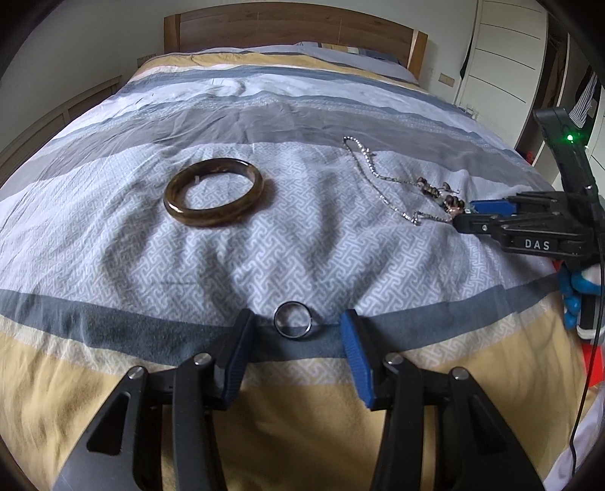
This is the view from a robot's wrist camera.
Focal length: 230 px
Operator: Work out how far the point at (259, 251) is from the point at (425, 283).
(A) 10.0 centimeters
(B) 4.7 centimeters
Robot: (A) 10.0 centimeters
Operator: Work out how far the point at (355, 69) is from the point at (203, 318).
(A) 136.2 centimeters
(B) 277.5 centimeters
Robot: (A) 136.2 centimeters
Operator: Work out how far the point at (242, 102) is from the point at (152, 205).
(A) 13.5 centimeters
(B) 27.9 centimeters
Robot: (B) 27.9 centimeters
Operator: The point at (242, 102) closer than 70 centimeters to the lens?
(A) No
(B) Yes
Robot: (B) Yes
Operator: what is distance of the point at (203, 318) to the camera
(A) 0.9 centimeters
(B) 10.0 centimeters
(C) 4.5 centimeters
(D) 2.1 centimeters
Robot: (B) 10.0 centimeters
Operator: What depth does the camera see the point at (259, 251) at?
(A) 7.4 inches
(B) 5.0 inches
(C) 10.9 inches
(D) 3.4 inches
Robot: (B) 5.0 inches
